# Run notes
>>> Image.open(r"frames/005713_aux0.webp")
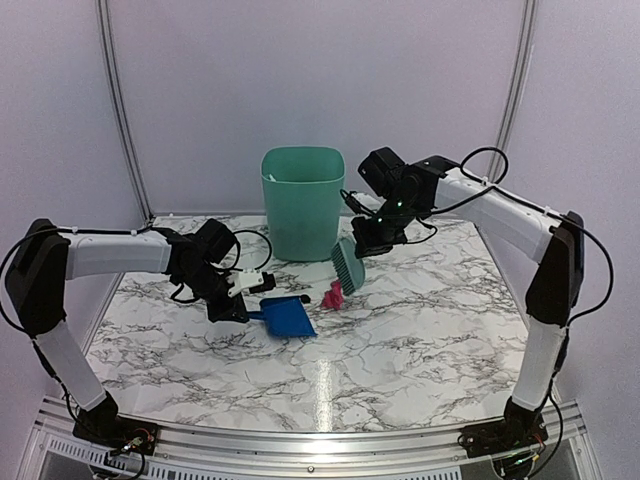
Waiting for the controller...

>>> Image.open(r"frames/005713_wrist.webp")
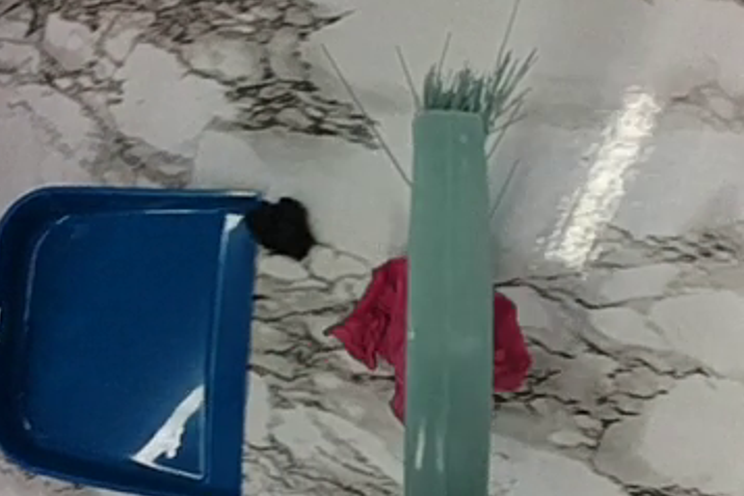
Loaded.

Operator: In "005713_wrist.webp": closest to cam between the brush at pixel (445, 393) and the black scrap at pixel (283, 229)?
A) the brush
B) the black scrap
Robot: A
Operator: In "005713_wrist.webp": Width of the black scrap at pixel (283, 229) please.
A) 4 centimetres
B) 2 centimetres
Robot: B
